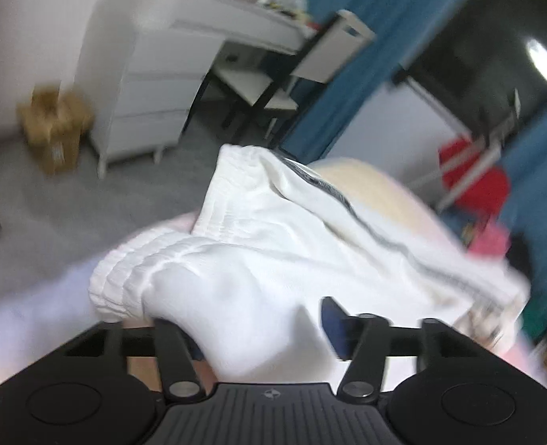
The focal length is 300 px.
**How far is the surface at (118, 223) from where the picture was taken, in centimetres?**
103.4 centimetres.

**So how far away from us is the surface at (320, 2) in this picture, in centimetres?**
165.9 centimetres.

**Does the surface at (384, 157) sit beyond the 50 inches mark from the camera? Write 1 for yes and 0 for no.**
1

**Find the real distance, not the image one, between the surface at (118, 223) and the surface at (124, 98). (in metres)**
0.471 metres.

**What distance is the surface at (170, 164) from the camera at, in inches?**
54.5 inches.

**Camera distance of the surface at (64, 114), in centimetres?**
91.2 centimetres.

